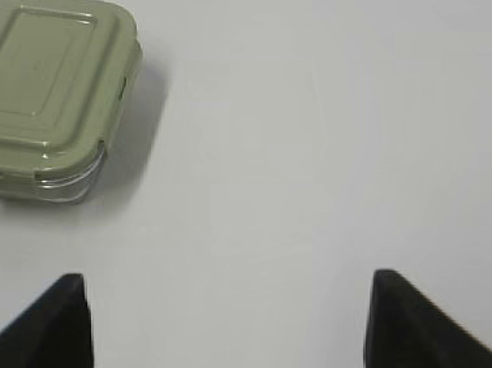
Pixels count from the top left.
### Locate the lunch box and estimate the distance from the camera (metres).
(31, 91), 0.37 m

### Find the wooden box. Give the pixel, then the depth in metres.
I don't see any wooden box in this image.

